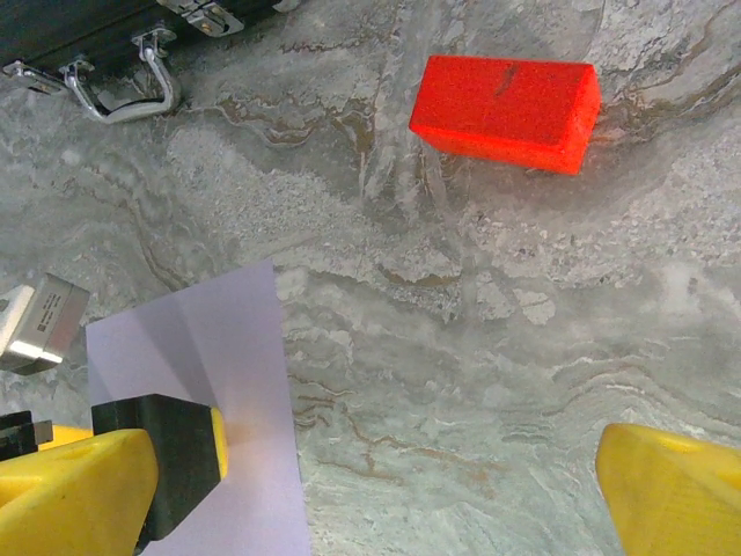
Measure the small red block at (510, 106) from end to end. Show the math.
Actual size ≈ 6.4 cm
Edge pixels: (419, 90), (593, 121)
Size in pixels = √((593 − 419)² + (121 − 90)²) = 177 px
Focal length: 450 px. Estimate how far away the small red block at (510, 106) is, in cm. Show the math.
Depth = focal length × actual size / size in pixels = 450 × 6.4 / 177 = 16.3 cm
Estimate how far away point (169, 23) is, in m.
0.261
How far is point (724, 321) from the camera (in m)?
0.142
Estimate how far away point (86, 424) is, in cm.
33.3
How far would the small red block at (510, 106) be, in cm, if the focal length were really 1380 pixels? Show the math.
Depth = focal length × actual size / size in pixels = 1380 × 6.4 / 177 = 49.9 cm
